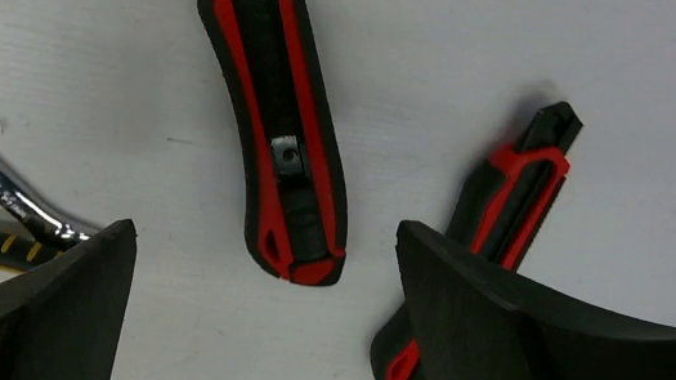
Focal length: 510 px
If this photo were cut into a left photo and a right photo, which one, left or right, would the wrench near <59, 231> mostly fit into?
left

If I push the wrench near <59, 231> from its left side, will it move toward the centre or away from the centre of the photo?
toward the centre

